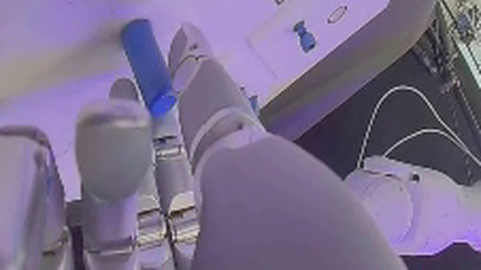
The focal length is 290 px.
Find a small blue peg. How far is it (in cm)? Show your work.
Location: (145, 64)
Opposite edges: (131, 23), (166, 112)
Apparent span = sqrt((166 - 131)**2 + (112 - 23)**2) = 96 px
Actual span ~ 4.2 cm
Depth = focal length * actual span / apparent span = 290 * 4.2 / 96 = 12.7 cm
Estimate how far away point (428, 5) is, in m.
0.426
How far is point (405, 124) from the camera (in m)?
0.711
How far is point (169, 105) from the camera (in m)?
0.128
